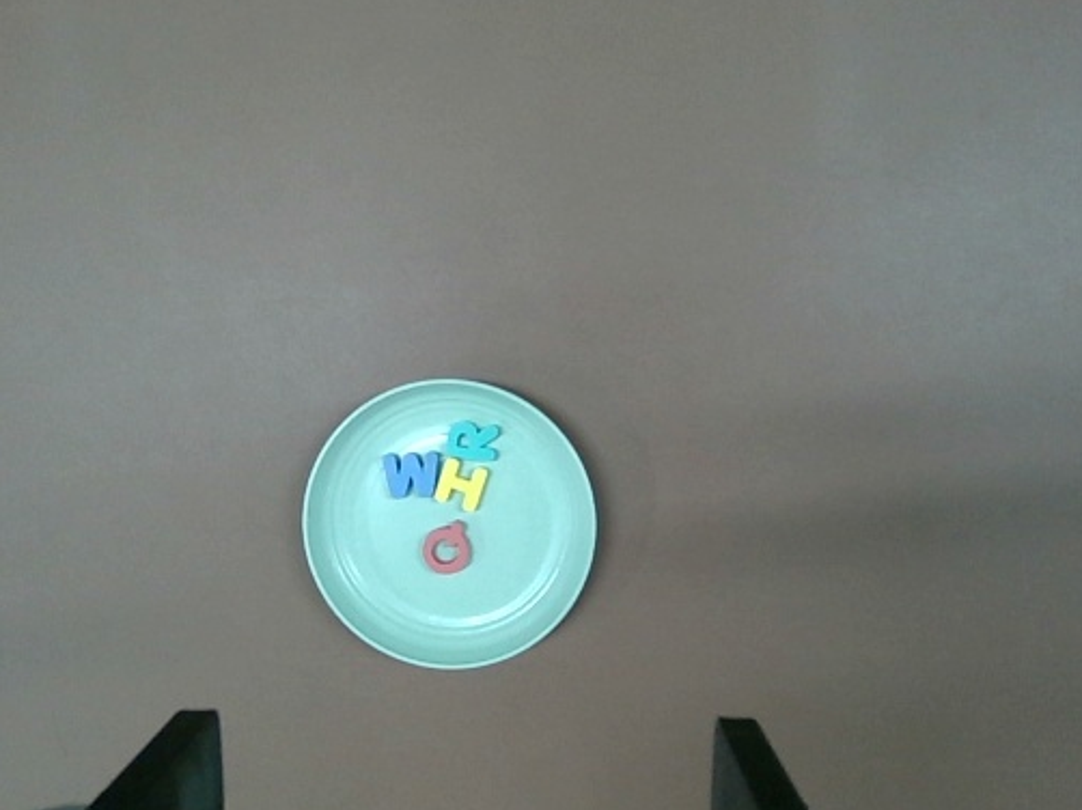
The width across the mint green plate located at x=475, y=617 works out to 20.2cm.
